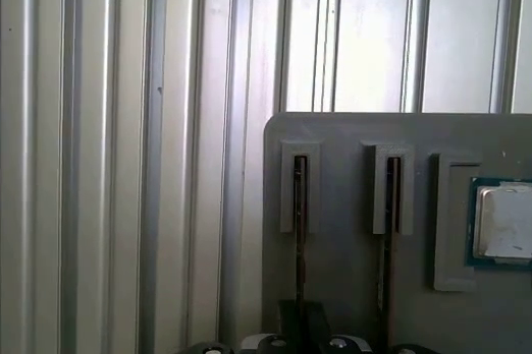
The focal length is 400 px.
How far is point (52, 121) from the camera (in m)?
0.190
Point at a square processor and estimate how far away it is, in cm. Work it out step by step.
Location: (513, 233)
Edge pixels: (511, 266), (517, 179)
Size in pixels = sqrt((517 - 511)^2 + (266 - 179)^2) = 87 px
True size ≈ 3.6 cm
Distance = focal length * true size / size in pixels = 400 * 3.6 / 87 = 16.6 cm
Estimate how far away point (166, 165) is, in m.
0.188
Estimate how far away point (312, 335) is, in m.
0.123
